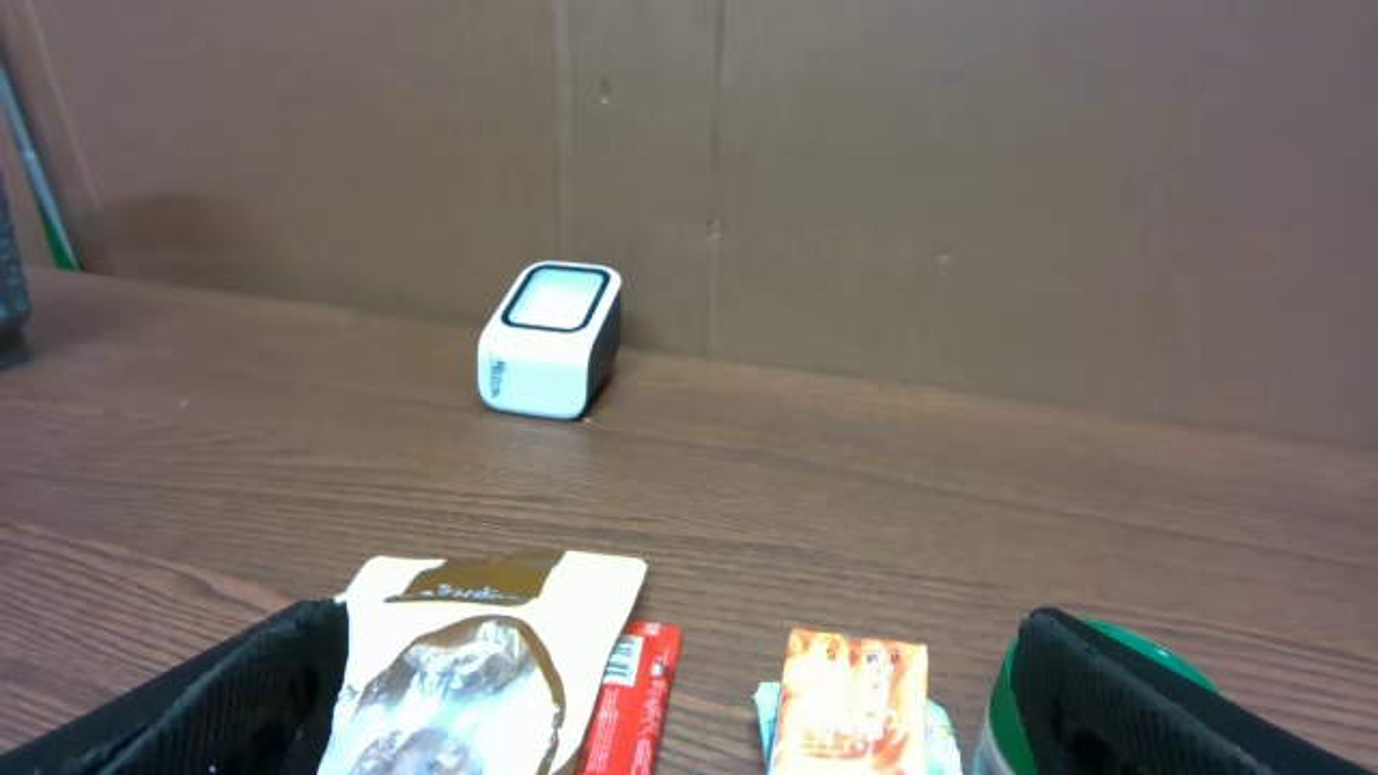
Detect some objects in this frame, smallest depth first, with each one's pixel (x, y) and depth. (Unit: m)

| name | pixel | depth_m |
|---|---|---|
| orange and white packet | [849, 705] | 0.242 |
| white plastic snack bag | [453, 668] | 0.283 |
| red box | [634, 698] | 0.292 |
| white cube device | [552, 343] | 0.521 |

